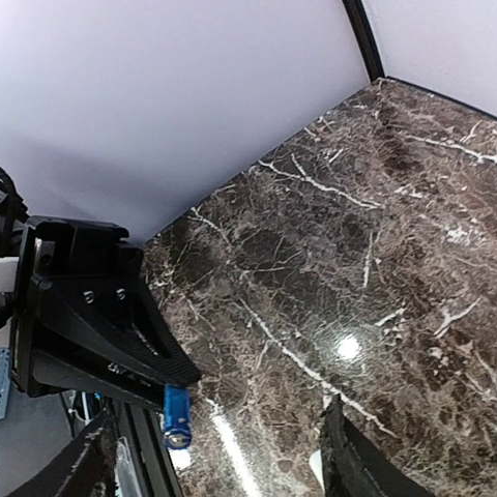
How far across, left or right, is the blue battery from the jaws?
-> left: 1.5 centimeters
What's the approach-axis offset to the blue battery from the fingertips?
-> 1.2 centimeters
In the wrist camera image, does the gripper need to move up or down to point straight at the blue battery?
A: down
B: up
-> A
